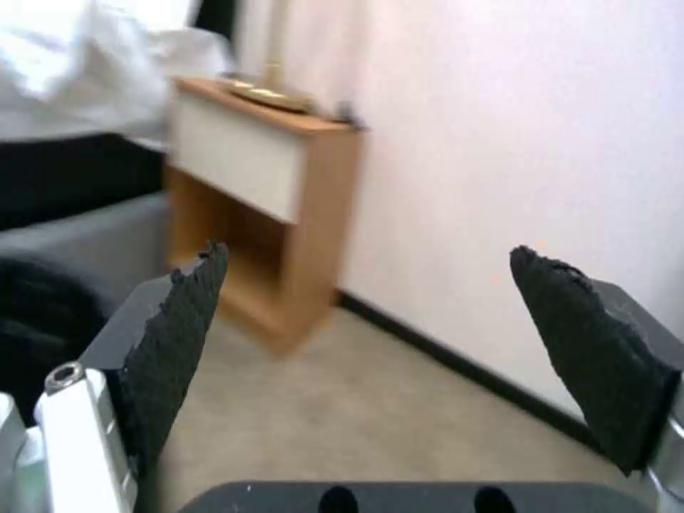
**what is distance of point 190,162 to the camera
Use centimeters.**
87.5 cm

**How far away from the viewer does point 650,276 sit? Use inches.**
31.3 in

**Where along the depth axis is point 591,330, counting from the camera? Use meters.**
0.089 m

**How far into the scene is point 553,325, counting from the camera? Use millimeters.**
103 mm

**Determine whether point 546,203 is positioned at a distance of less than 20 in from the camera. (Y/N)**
N

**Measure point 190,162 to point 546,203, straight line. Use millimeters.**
890 mm

